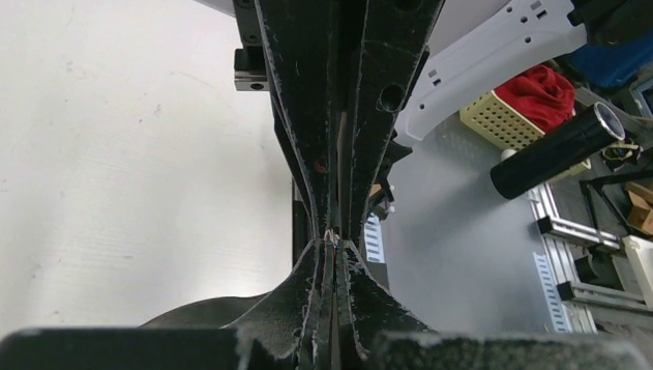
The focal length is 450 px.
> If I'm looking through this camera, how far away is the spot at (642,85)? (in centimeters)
325.6 centimeters
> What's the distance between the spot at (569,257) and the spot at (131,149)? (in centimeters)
77.1 centimeters
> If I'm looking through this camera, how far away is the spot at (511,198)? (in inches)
31.7 inches
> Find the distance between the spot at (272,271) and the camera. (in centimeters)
48.8 centimeters
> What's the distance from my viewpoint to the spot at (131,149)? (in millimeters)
470 millimeters
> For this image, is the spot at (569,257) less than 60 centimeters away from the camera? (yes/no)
No
